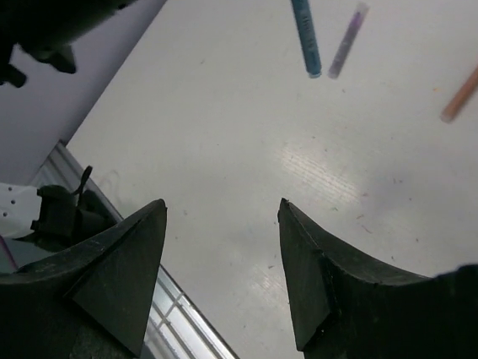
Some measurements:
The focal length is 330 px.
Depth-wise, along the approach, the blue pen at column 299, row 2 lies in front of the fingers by 0.129 m.
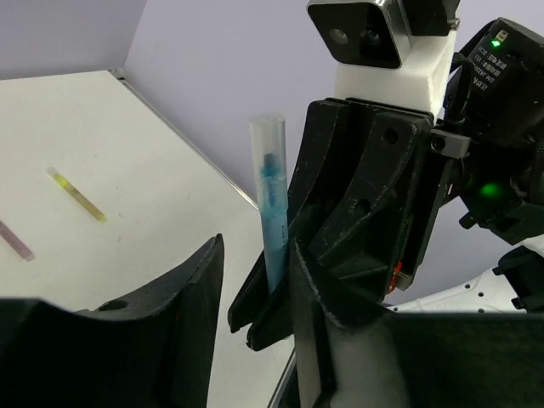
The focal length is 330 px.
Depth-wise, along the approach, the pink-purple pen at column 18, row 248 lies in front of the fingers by 0.143 m.
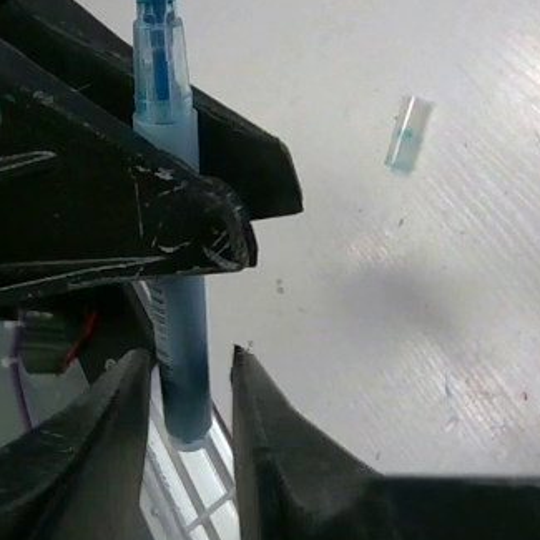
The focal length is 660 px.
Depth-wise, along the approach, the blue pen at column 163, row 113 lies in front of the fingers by 0.010 m.
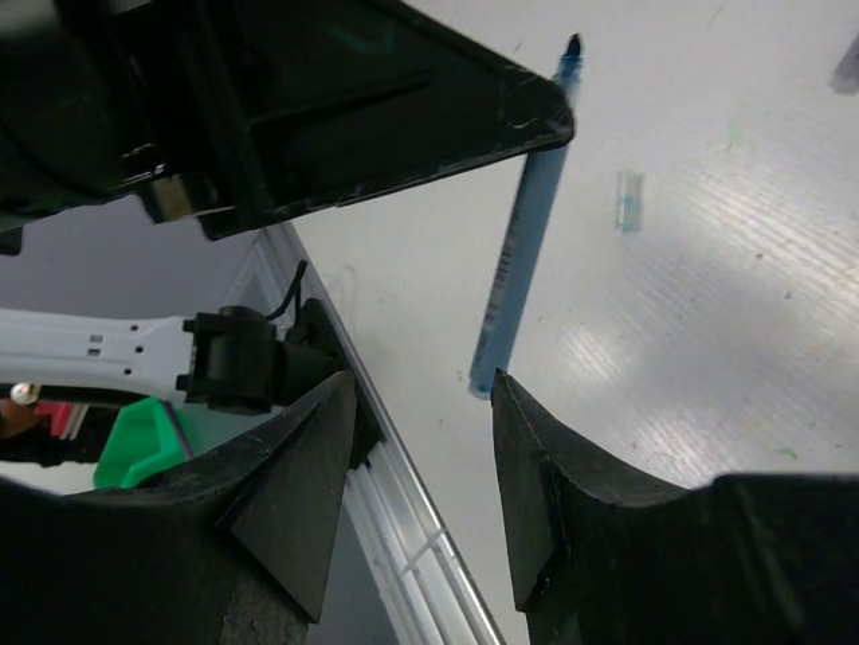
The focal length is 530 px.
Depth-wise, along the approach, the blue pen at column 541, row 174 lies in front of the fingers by 0.042 m.
